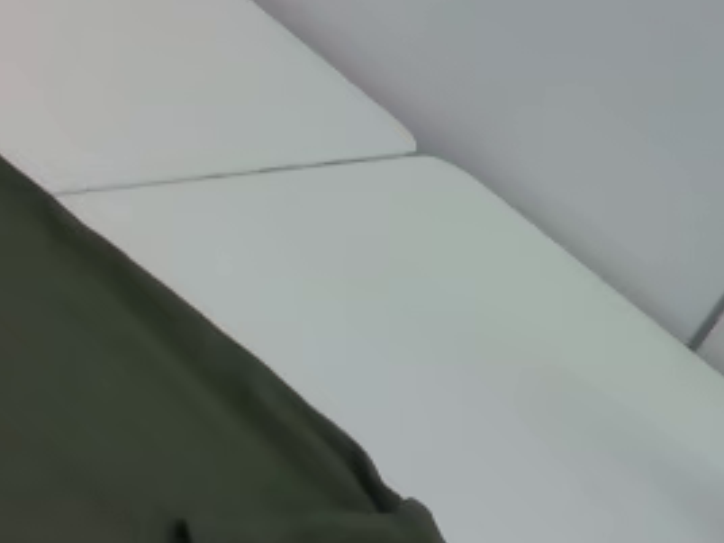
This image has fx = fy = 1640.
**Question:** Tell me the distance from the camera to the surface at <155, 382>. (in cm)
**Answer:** 54.8 cm

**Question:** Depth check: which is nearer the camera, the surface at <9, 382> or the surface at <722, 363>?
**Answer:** the surface at <9, 382>

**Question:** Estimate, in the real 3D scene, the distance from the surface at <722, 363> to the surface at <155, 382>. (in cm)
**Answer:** 39.7 cm

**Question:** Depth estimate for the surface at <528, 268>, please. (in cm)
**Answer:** 82.8 cm

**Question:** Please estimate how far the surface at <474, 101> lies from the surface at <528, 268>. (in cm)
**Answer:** 12.1 cm

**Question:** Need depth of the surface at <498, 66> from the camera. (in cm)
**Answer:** 89.3 cm

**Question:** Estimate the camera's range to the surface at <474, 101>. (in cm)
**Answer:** 90.3 cm

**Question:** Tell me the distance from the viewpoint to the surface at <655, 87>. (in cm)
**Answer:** 85.2 cm

